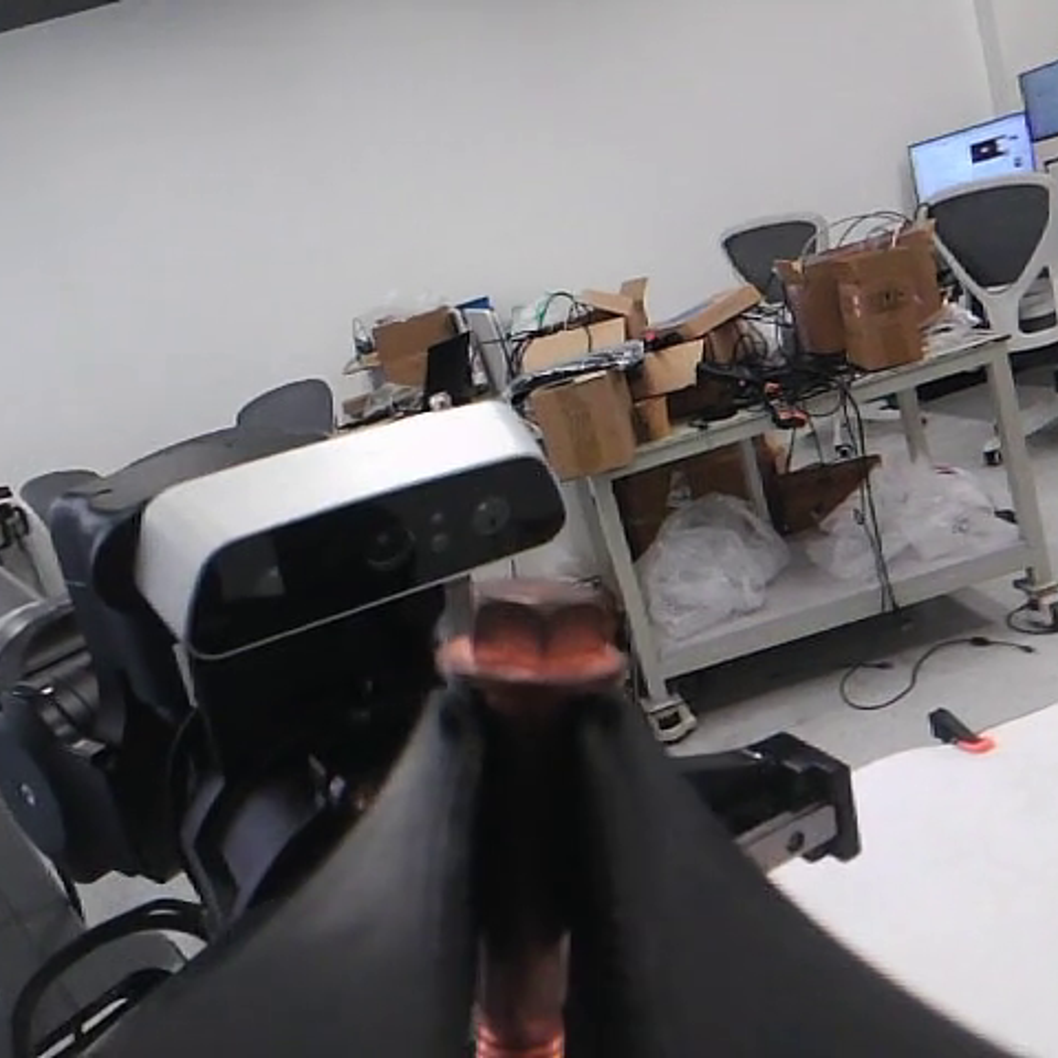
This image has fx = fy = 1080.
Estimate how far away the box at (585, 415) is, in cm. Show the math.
Actual size: about 20.3 cm
Edge pixels: (574, 381), (604, 471)
Apparent size = sqrt((604 - 574)^2 + (471 - 381)^2) = 95 px
Distance from the camera = focal length * actual size / apparent size = 1080 * 20.3 / 95 = 230.8 cm
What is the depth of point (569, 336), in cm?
281.3
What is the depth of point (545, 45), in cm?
382.3
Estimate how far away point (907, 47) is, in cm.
408.2
